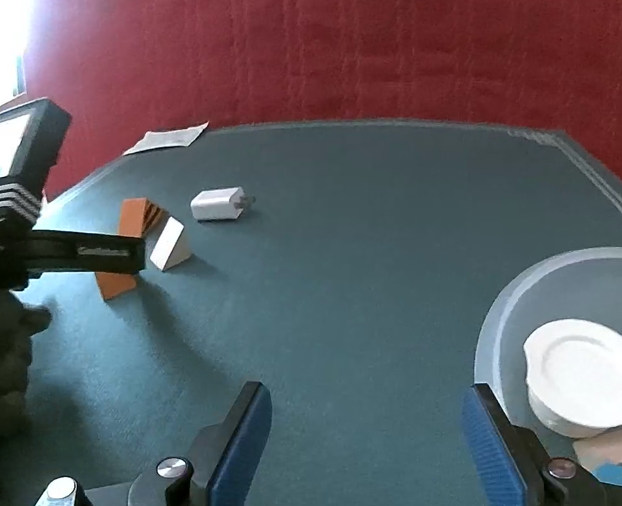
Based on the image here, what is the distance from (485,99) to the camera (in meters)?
0.588

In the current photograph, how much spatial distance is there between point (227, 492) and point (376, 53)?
0.667 metres

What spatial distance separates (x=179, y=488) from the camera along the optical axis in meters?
0.068

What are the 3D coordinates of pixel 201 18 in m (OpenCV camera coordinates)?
(-0.216, -0.440, 0.638)

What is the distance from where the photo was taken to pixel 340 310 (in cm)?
23.7

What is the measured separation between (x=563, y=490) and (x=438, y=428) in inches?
4.21

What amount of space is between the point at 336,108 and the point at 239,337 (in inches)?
21.09

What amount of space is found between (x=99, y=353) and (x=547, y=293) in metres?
0.266

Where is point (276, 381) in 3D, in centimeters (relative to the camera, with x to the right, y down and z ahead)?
(-1.8, 6.5, 19.5)

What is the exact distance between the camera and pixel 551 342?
0.151 meters

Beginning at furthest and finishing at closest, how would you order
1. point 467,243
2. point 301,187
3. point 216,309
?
point 301,187 > point 467,243 > point 216,309

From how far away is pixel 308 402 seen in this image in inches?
7.12

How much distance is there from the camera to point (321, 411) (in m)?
0.176

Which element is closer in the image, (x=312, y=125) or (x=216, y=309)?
(x=216, y=309)

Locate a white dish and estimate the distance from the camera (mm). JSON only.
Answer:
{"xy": [586, 374], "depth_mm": 135}

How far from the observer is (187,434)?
0.559 feet

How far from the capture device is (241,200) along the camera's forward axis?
1.189ft

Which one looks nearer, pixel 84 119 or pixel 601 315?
pixel 601 315
